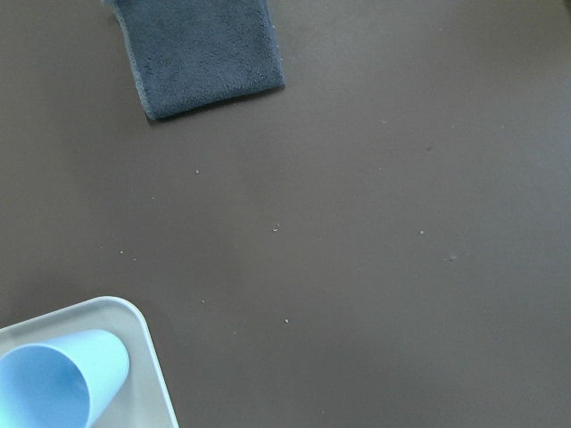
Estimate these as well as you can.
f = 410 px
What's the range from the camera to point (136, 39)? -> 35.3 centimeters
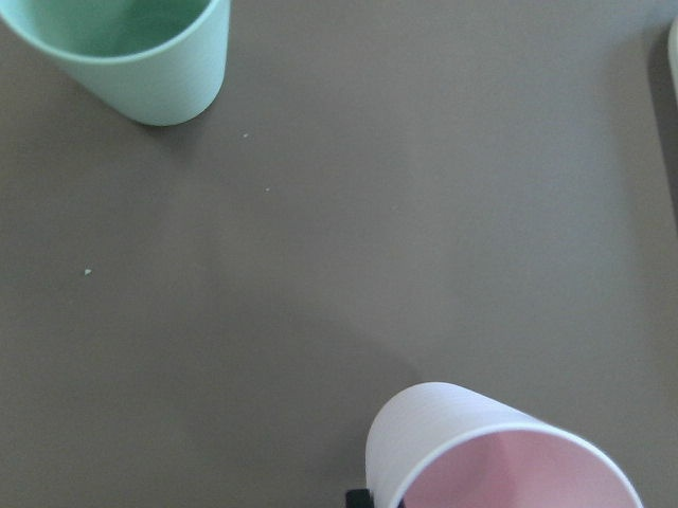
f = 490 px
What's the range from the camera to point (587, 372)? -> 24.5 centimeters
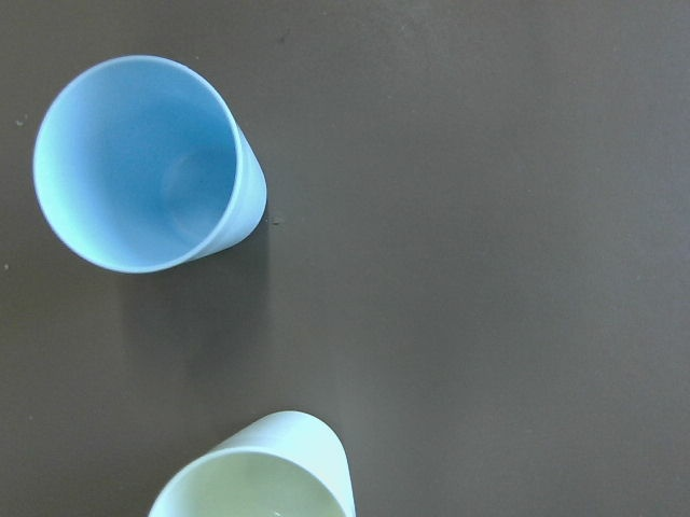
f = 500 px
What's the range from the camera to point (635, 419)? -> 24.1 centimeters
